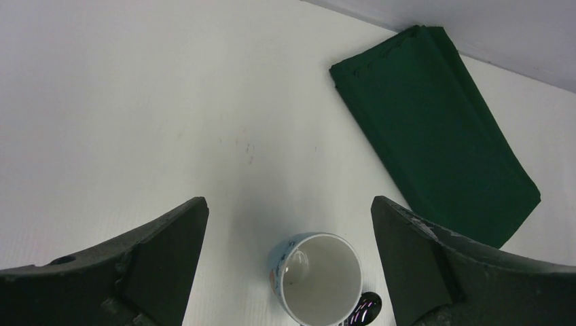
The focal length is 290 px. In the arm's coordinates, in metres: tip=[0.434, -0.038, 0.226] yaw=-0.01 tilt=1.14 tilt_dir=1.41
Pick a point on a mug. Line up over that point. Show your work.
Mug: pixel (314, 275)
Going straight down, the gripper lands at: (235, 220)
Offset right in the image ≈ 0.093 m
Offset up in the image ≈ -0.065 m
Image right, in the arm's axes = (cos(yaw), sin(yaw)) = (cos(-0.01), sin(-0.01)) = (1.000, -0.010)
Image up, in the arm's axes = (-sin(yaw), cos(yaw)) = (0.010, 1.000)
Move = offset right · image right + offset up · image up = 0.093 · (1.000, -0.010) + (-0.065) · (0.010, 1.000) = (0.092, -0.066) m
Target = tip + move = (0.434, -0.038) + (0.092, -0.066) = (0.526, -0.104) m
Distance to move = √(0.092² + (-0.066)²) = 0.113 m
Lined up before the move (within 0.02 m)? 0.113 ≥ 0.02, so no
